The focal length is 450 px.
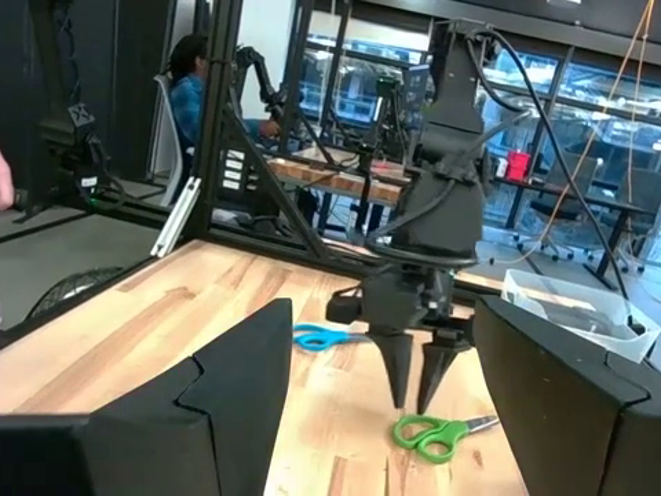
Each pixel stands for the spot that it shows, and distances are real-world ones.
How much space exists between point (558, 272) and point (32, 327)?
12.569 ft

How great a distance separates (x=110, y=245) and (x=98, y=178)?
84.85 inches

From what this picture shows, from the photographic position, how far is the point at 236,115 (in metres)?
0.73

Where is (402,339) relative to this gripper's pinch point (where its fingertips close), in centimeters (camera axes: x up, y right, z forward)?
(-7.0, 5.4, 32.1)

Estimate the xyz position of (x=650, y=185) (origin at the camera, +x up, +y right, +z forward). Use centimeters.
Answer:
(53.9, 275.2, 370.0)

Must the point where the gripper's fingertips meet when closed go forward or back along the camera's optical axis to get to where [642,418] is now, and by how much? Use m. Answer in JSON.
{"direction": "back", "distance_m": 0.055}

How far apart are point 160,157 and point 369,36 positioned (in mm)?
2067

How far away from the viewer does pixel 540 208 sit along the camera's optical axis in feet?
12.45

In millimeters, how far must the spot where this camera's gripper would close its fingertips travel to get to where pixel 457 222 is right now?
253

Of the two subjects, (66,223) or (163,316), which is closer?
(163,316)

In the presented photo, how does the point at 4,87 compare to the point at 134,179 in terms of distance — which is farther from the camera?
the point at 134,179

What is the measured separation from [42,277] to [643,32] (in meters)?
4.51

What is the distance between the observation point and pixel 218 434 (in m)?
0.06

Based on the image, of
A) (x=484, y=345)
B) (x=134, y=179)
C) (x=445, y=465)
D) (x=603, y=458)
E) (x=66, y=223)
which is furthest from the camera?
(x=134, y=179)

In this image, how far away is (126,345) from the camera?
1.525 feet

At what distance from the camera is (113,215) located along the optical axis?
819mm

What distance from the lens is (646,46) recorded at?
3.53 m

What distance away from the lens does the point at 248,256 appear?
0.77 meters

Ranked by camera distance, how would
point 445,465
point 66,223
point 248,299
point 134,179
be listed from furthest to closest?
point 134,179 → point 66,223 → point 248,299 → point 445,465

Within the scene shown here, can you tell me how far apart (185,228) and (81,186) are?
0.21m

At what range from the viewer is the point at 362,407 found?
0.44m

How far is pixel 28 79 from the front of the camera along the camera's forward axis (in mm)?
2652

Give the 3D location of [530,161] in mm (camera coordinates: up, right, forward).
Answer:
(693, 1613, 3530)

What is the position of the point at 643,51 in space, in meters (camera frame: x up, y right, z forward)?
(1.605, 2.562, 3.506)

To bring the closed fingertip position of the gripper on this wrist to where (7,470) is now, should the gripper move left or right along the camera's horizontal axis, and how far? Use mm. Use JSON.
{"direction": "left", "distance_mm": 42}

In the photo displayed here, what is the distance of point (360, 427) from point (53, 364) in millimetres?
284

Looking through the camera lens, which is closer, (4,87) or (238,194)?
(238,194)
